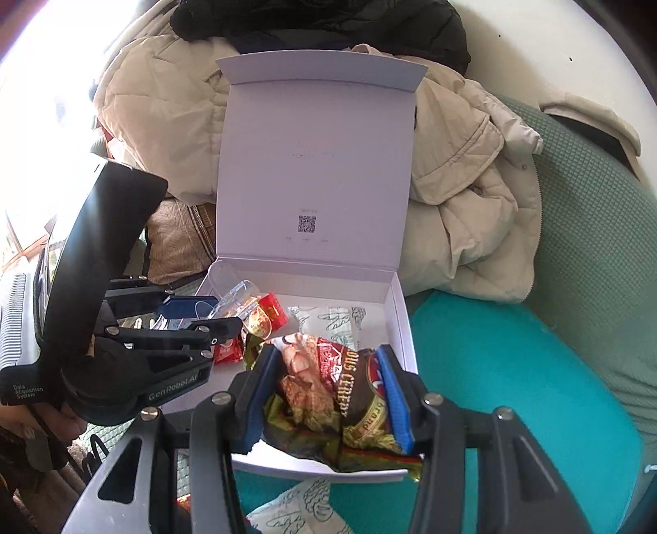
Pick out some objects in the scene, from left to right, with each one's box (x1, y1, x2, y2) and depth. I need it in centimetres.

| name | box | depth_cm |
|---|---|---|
| beige jacket | [94, 35, 542, 302] | 28.0 |
| white cardboard box | [163, 51, 426, 483] | 26.4 |
| red candy wrapper | [259, 292, 288, 331] | 28.6 |

